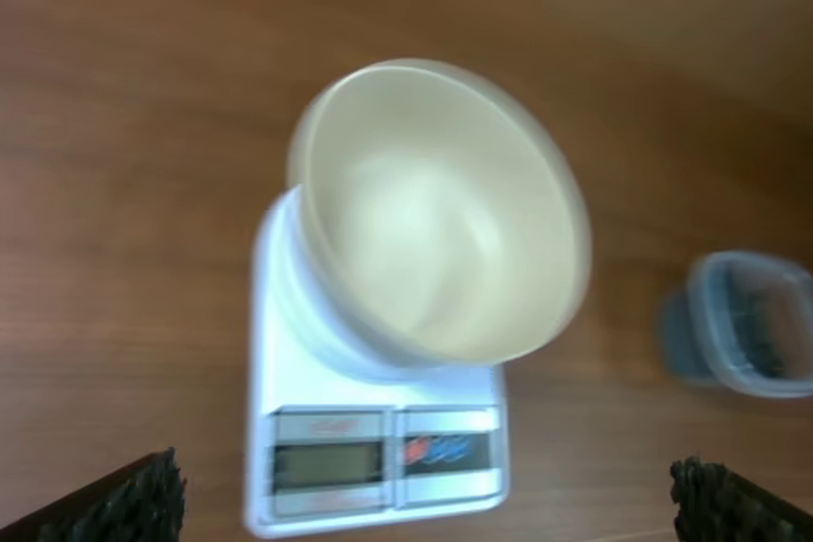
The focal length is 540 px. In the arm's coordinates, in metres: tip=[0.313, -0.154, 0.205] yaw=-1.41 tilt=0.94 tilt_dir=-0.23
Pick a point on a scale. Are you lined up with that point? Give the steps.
Scale: pixel (380, 450)
Where the gripper would land, going straight down: (240, 502)
Gap right in the image ≈ 0.068 m
Gap up in the image ≈ 0.028 m
Image right, in the arm's axes = (cos(yaw), sin(yaw)) = (cos(-1.41), sin(-1.41)) = (0.160, -0.987)
Image up, in the arm's axes = (-sin(yaw), cos(yaw)) = (0.987, 0.160)
Move = gap right × image right + gap up × image up = 0.068 × (0.160, -0.987) + 0.028 × (0.987, 0.160) = (0.039, -0.063) m
Goal = tip + move = (0.313, -0.154) + (0.039, -0.063) = (0.352, -0.217) m
Distance to move = √(0.039² + (-0.063)²) = 0.074 m
Lined up (within 0.02 m)? 0.074 ≥ 0.02, so no
